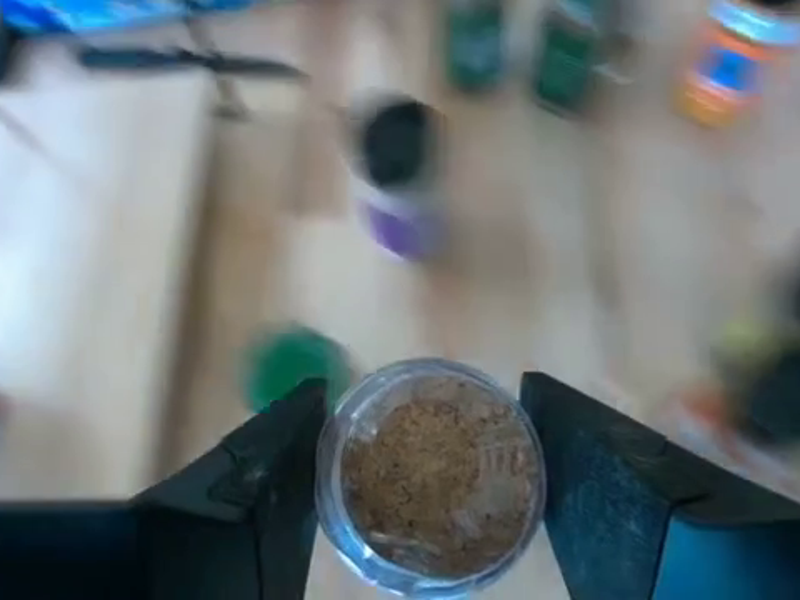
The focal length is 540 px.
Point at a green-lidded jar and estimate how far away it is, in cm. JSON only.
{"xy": [464, 35], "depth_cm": 36.4}
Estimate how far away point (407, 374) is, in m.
0.088
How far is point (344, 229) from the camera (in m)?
0.375
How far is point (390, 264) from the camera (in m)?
0.360
